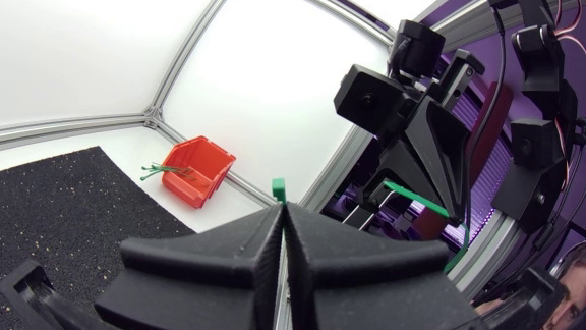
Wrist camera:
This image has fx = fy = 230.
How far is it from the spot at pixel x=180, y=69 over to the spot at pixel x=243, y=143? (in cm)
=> approximately 40 cm
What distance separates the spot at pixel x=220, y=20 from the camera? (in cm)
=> approximately 73 cm
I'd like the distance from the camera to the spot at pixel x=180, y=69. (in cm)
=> approximately 78 cm
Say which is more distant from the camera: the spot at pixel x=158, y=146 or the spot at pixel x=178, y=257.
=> the spot at pixel x=158, y=146
